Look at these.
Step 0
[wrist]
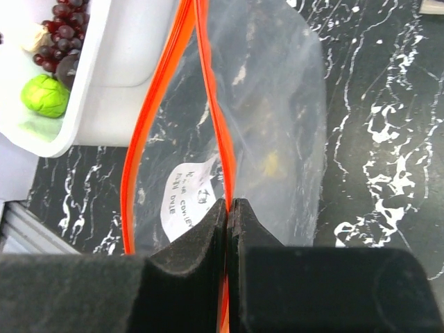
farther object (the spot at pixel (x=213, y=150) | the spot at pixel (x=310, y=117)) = spot at pixel (x=213, y=150)
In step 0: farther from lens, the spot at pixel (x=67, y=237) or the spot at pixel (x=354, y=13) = spot at pixel (x=67, y=237)
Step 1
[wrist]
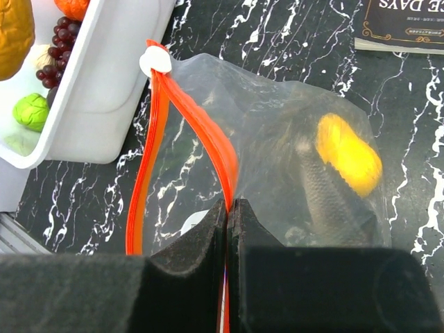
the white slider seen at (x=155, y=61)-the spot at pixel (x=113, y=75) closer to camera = white slider seen at (x=155, y=61)
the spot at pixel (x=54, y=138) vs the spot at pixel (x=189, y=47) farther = spot at pixel (x=189, y=47)
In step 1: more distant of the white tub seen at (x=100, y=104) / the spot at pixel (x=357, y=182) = white tub seen at (x=100, y=104)
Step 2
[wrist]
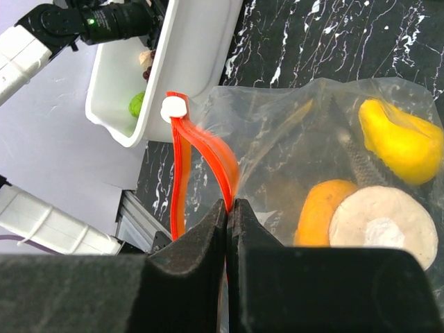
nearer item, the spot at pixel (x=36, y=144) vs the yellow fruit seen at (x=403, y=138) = yellow fruit seen at (x=403, y=138)
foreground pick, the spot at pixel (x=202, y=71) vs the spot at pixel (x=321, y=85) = spot at pixel (x=321, y=85)
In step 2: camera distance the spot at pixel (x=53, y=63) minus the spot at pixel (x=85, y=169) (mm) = -107
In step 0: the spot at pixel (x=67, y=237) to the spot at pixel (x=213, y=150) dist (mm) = 339
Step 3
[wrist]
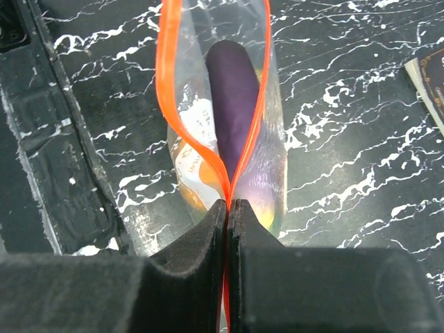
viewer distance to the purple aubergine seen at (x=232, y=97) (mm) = 190
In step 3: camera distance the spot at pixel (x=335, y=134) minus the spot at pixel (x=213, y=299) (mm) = 303
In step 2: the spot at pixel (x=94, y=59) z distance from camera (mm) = 713
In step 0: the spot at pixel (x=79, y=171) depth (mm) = 549
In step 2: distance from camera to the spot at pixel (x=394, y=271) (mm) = 31
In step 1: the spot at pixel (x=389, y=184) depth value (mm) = 318
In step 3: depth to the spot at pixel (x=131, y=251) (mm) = 376
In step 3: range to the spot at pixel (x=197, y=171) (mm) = 195
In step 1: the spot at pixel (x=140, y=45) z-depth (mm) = 475
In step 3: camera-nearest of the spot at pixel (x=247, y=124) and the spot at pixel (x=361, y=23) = spot at pixel (x=247, y=124)
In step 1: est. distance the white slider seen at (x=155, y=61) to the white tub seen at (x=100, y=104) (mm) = 313
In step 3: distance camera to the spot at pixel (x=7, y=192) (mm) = 380
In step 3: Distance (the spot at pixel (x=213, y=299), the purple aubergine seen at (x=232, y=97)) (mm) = 126
